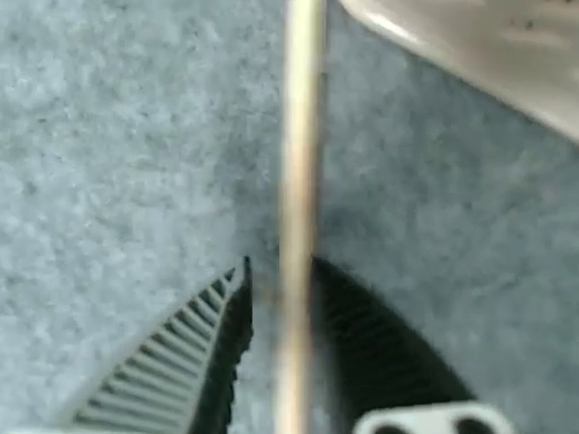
Input: i need the depth for the spot at (447, 317)
(Unit: metres) Digits only.
Output: 0.115
Input: What's the camera depth reading for the spot at (498, 211) in metres? Digits only.
Output: 0.110
Input: Find the depth of the spot at (311, 273). (Unit: metres) Digits only.
Output: 0.118
Input: Which is farther out, the spot at (107, 387) or the spot at (54, 58)?
Output: spot at (54, 58)
Input: I'd like to know the distance between the spot at (498, 211) and the spot at (465, 131). (Unit: metres) Digits only.
Output: 0.019
Input: is the spot at (465, 131) further away than 0.16 meters from cam
(yes/no)
Output: no
Input: What's the camera depth reading for the spot at (530, 117) in metres? Digits only.
Output: 0.106
